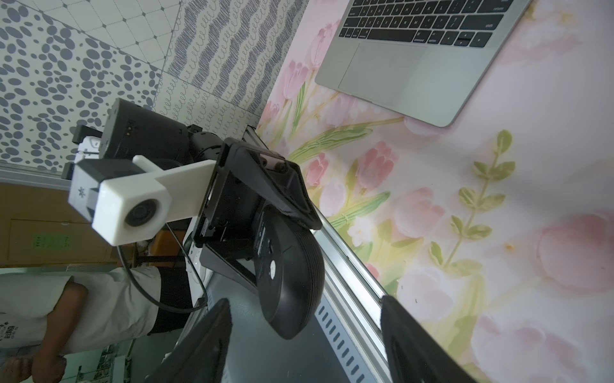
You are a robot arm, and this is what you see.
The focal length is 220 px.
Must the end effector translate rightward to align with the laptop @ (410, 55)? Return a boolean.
true
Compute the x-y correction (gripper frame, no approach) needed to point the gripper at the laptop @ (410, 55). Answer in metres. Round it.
right 0.16 / up 0.11
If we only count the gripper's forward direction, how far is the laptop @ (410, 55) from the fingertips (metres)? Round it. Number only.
0.31
